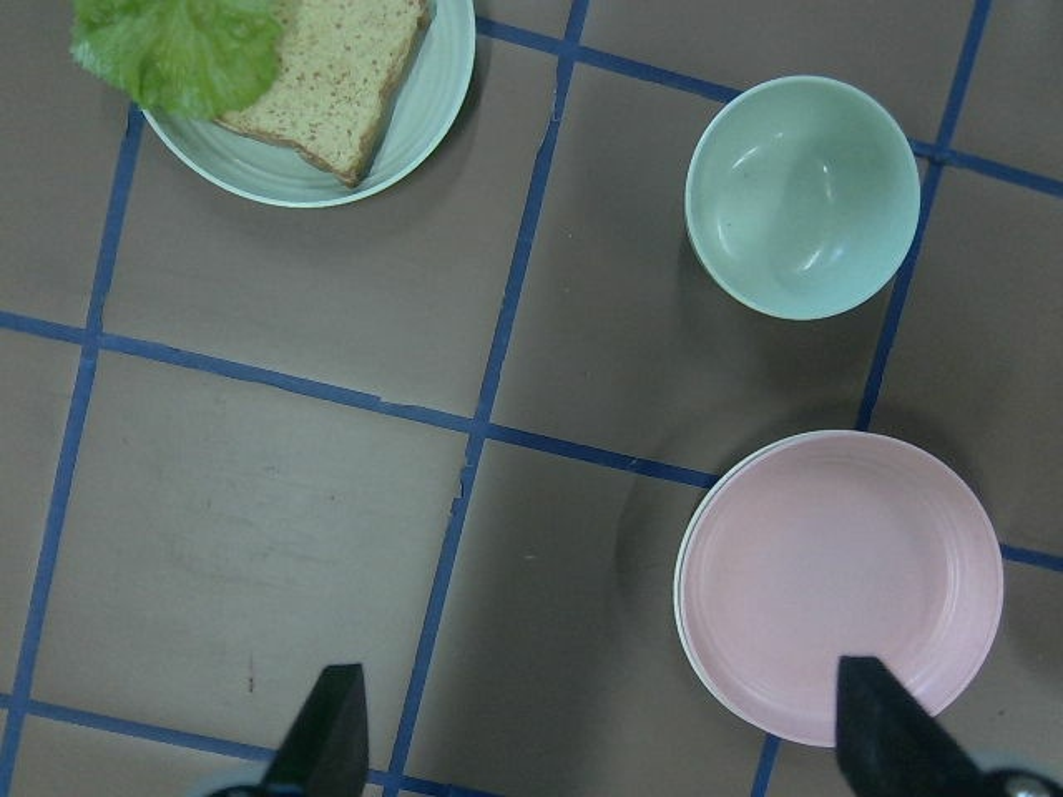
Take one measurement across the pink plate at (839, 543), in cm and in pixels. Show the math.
True size ≈ 20.4 cm
Edge pixels: (680, 630), (993, 536)
Size in the image = sqrt((993 - 680)^2 + (630 - 536)^2) = 327 px
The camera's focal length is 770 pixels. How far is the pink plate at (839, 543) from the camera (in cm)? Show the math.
Depth = focal length * true size / size in the image = 770 * 20.4 / 327 = 48.0 cm
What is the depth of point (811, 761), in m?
0.52
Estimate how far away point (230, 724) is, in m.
0.49
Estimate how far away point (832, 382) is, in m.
0.50
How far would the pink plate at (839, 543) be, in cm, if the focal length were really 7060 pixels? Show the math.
Depth = focal length * true size / size in the image = 7060 * 20.4 / 327 = 440.4 cm
